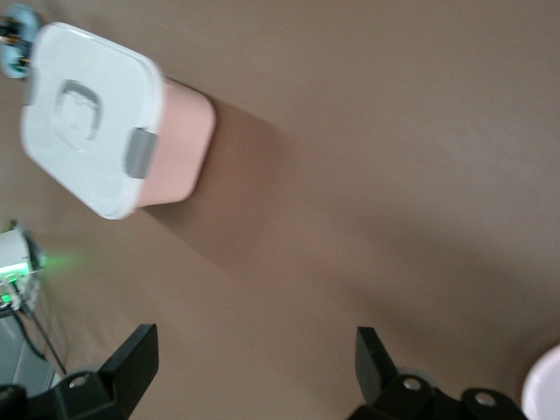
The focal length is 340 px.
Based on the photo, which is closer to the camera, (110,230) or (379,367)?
(379,367)

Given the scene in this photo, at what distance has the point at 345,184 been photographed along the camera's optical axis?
0.46 m

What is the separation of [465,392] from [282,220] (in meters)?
0.42

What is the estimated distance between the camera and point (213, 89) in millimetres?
574

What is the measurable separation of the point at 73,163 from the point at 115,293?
32.3 cm

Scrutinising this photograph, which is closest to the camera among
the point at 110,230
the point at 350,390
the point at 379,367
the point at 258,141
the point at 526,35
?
the point at 379,367

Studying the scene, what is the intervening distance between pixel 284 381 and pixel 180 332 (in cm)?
22.5

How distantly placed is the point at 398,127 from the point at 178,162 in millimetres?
327

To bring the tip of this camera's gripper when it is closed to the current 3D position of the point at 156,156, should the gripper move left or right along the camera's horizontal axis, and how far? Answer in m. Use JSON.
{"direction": "left", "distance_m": 0.169}

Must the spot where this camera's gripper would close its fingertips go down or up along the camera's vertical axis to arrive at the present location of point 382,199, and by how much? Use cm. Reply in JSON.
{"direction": "up", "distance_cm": 7.5}

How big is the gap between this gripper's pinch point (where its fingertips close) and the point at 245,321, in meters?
0.41

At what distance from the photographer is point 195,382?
61.4cm

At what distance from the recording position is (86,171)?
512mm

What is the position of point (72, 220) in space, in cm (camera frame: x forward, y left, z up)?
(80.4, 50.3, -2.3)

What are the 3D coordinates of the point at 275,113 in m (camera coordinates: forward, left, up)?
(0.514, 0.011, 0.149)

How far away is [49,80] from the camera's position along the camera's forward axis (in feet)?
1.82

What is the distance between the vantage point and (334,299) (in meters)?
0.47

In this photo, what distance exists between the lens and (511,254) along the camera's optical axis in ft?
1.22

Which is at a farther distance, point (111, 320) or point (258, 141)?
point (111, 320)

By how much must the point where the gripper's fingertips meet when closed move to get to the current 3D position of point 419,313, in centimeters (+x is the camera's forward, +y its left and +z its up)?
(25.7, -18.2, -6.8)

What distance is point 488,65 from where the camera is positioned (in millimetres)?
375

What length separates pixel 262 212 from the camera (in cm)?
53.0

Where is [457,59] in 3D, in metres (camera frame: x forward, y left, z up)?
(0.391, -0.204, 0.177)

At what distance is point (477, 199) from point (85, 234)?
78.8cm

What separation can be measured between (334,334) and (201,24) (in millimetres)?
553

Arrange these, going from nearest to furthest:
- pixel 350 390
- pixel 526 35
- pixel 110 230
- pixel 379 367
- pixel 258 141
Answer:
pixel 379 367 → pixel 526 35 → pixel 350 390 → pixel 258 141 → pixel 110 230
